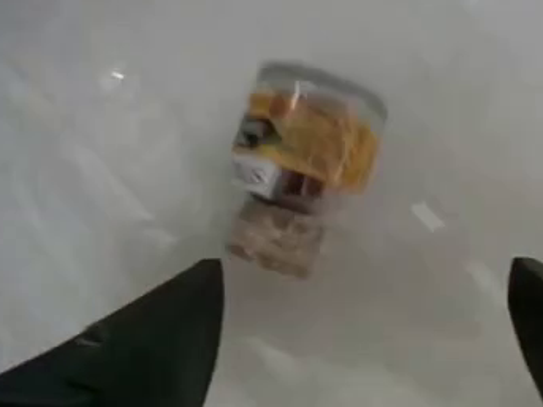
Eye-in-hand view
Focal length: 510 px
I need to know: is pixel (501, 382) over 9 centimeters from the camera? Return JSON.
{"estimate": true}
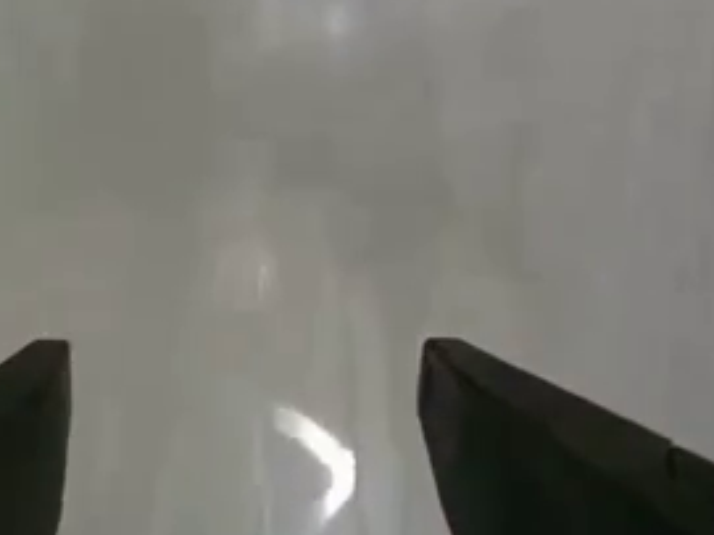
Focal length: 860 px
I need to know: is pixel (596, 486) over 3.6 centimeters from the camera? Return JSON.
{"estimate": true}
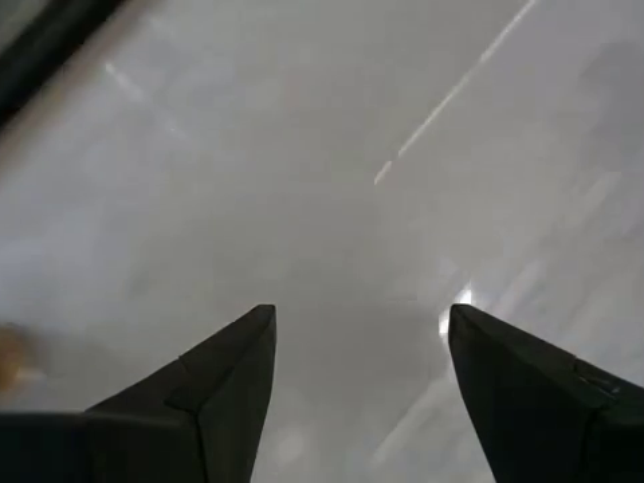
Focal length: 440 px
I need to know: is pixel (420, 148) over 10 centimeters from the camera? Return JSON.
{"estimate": true}
